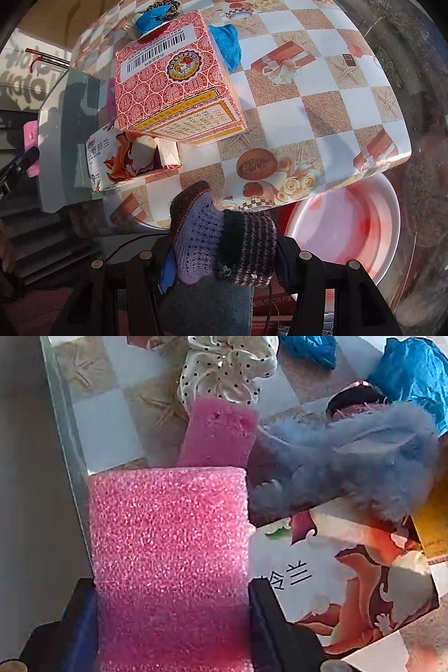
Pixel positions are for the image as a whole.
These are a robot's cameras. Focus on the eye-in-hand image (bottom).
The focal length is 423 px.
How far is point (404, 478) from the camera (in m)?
0.205
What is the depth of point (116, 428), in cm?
32.2
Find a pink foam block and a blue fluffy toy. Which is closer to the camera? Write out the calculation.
Pink foam block: pixel (169, 587), depth ≈ 11.0 cm
Blue fluffy toy: pixel (347, 464), depth ≈ 23.4 cm
Comparison: 11.0 < 23.4
Answer: pink foam block
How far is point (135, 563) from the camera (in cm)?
11.1
